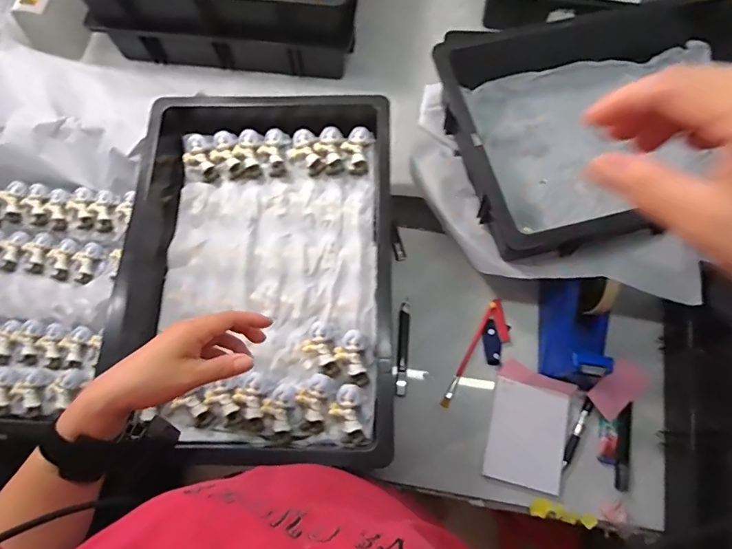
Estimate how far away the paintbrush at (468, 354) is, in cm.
65.2
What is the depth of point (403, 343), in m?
0.662
